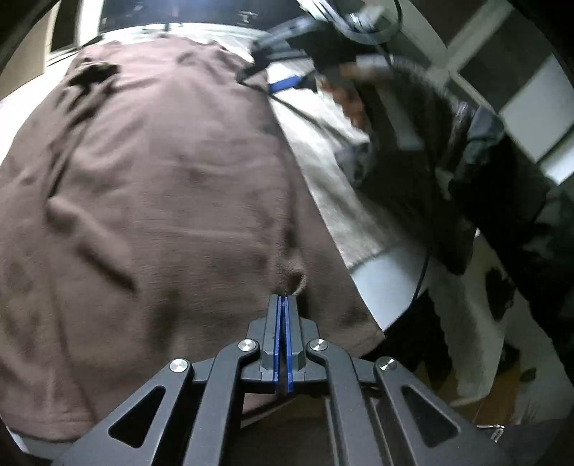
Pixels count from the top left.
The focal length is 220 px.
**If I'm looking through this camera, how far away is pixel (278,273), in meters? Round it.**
0.16 meters

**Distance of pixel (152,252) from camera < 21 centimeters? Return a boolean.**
true

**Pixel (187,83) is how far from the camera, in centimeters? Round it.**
23 centimeters

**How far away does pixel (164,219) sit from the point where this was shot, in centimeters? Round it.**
15 centimeters

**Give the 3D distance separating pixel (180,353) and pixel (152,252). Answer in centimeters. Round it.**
7 centimeters

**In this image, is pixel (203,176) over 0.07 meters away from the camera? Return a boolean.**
true

